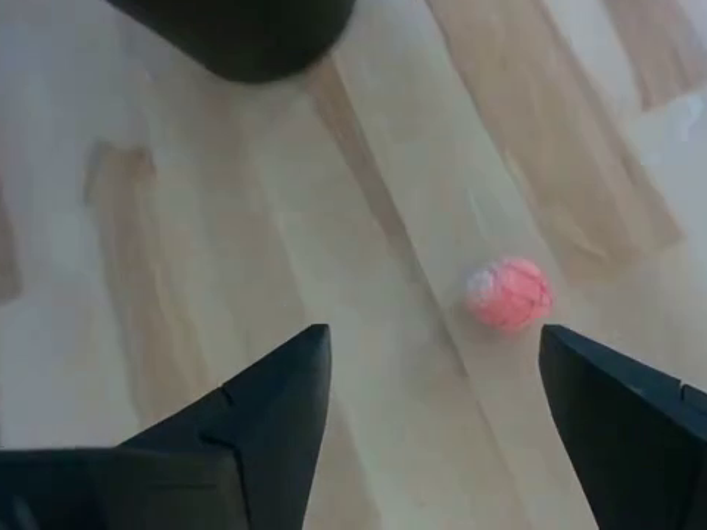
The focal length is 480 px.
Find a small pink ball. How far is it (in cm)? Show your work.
Position in the image: (510, 295)
Edge pixels: (472, 314), (546, 277)
Size in the image = sqrt((546 - 472)^2 + (314 - 277)^2) = 83 px
Real size ≈ 2.8 cm
Distance = focal length * real size / size in the image = 480 * 2.8 / 83 = 16.2 cm
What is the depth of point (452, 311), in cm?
17.0
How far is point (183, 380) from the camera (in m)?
0.183
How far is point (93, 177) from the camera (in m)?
0.212
